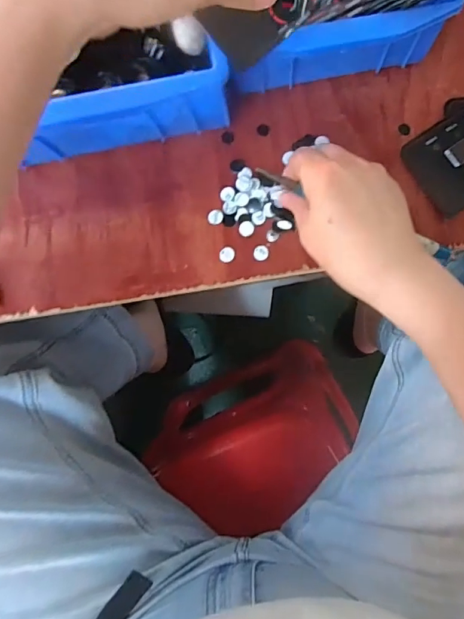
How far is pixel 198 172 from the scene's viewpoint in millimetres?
357

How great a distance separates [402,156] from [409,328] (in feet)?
0.53

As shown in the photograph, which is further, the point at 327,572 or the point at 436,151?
the point at 327,572

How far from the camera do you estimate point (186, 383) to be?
103.3cm

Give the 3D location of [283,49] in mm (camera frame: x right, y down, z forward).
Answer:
(38, -191, 299)

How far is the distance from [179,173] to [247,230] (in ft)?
0.24

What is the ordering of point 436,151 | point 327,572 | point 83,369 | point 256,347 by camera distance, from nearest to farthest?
point 436,151 < point 327,572 < point 83,369 < point 256,347

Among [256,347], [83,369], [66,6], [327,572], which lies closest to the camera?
[66,6]

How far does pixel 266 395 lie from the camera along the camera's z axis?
2.301 ft

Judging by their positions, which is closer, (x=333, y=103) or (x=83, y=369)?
(x=333, y=103)

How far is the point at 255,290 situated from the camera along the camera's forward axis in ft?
2.61

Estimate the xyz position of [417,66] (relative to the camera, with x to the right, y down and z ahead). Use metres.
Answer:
(0.159, -0.210, 0.337)

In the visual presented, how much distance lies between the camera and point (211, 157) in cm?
35.7

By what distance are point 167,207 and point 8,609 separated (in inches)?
13.03

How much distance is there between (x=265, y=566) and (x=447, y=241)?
0.32 m

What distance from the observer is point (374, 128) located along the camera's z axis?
1.121 feet

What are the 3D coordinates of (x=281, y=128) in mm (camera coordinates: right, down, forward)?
(42, -152, 347)

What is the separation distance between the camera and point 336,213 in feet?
0.83

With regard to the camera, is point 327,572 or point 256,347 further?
point 256,347

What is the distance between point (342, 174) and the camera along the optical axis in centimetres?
25.2

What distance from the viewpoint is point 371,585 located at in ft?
1.31

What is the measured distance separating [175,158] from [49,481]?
290mm

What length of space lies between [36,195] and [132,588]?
0.34 m
